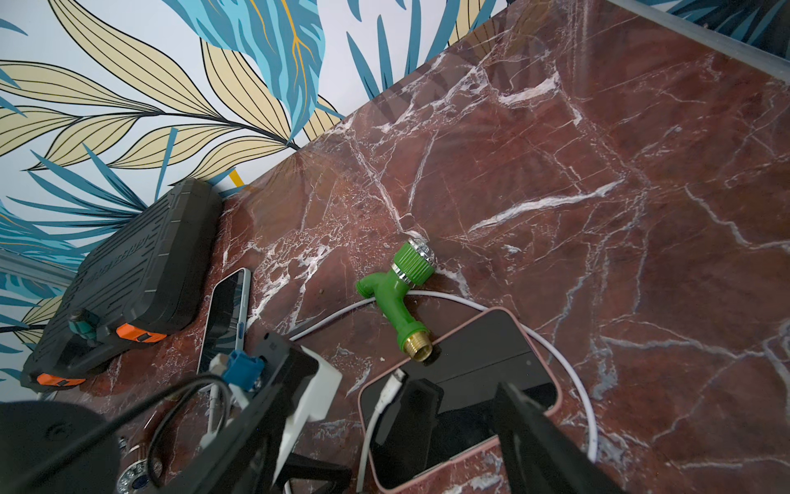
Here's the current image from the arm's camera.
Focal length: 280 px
Q1. What is the two-direction offset between the gripper axis and the phone at pixel (x=434, y=426)? (Unit: cm) Answer in a sentence.
A1. The lateral and vertical move bringing the gripper in line with the phone at pixel (x=434, y=426) is 3.4 cm to the right and 12.0 cm down.

Q2. Advance the TCP 10 cm along its approach direction: would it remain short of the phone at pixel (x=434, y=426)? (Y/N)
A2. N.

